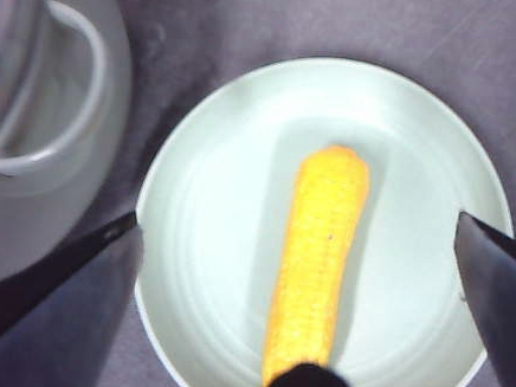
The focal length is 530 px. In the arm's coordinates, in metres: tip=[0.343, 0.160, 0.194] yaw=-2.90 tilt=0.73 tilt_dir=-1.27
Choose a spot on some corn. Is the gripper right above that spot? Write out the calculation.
Corn: pixel (314, 279)
Going straight down, the gripper lands at: (312, 271)
Error right in the picture ≈ 0.001 m
Error up in the picture ≈ -0.003 m
Picture right, in the arm's axes = (cos(yaw), sin(yaw)) = (cos(-2.90), sin(-2.90)) = (-0.971, -0.239)
Picture up, in the arm's axes = (-sin(yaw), cos(yaw)) = (0.239, -0.971)
Move = error right * picture right + error up * picture up = 0.001 * (-0.971, -0.239) + (-0.003) * (0.239, -0.971) = (-0.002, 0.003) m
New position = tip + move = (0.343, 0.160) + (-0.002, 0.003) = (0.341, 0.163) m
Length of the move = sqrt((-0.002)^2 + 0.003^2) = 0.004 m
Lined up (within 0.02 m)? 0.004 < 0.02, so yes
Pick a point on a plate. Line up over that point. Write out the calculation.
Plate: pixel (208, 197)
Going straight down, the gripper lands at: (312, 271)
Error right in the picture ≈ -0.062 m
Error up in the picture ≈ 0.045 m
Picture right, in the arm's axes = (cos(yaw), sin(yaw)) = (cos(-2.90), sin(-2.90)) = (-0.971, -0.239)
Picture up, in the arm's axes = (-sin(yaw), cos(yaw)) = (0.239, -0.971)
Move = error right * picture right + error up * picture up = -0.062 * (-0.971, -0.239) + 0.045 * (0.239, -0.971) = (0.071, -0.029) m
New position = tip + move = (0.343, 0.160) + (0.071, -0.029) = (0.414, 0.131) m
Length of the move = sqrt(0.071^2 + (-0.029)^2) = 0.077 m
Lined up before moving (within 0.02 m)? 0.077 >= 0.02, so no
